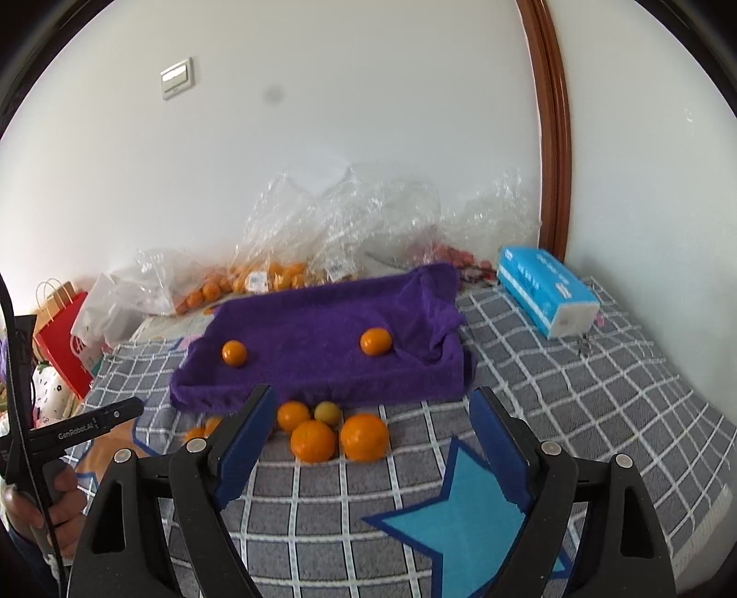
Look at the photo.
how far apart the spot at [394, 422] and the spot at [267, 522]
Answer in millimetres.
I'd say 150 millimetres.

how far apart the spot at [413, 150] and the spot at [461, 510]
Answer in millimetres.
I'd say 571 millimetres.

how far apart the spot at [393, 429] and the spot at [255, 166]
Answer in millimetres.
I'd say 534 millimetres.

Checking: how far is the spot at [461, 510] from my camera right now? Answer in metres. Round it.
Depth: 0.17 metres.

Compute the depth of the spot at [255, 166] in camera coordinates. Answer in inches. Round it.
19 inches from the camera.

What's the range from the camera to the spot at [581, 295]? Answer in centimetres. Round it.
That's 29 centimetres.

